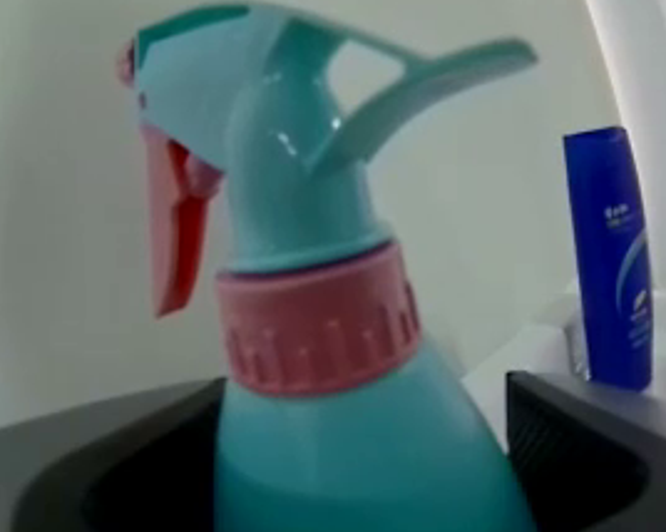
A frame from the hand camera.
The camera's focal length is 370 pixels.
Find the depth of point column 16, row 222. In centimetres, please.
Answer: The depth is 20.2cm.
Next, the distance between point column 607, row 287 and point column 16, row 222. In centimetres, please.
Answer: 37.0cm or so.
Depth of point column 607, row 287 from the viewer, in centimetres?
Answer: Looks like 19.6cm.
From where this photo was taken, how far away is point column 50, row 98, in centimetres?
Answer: Somewhere near 20.7cm.
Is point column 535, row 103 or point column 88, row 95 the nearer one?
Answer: Point column 88, row 95 is nearer.
